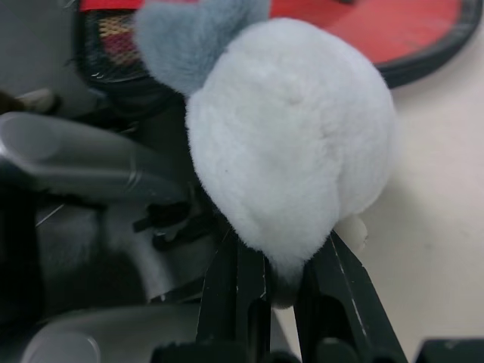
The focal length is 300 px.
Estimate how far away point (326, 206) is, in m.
0.064
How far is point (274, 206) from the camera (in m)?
0.062
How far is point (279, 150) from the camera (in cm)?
6.0
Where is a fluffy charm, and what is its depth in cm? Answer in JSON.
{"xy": [291, 124], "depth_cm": 5.9}
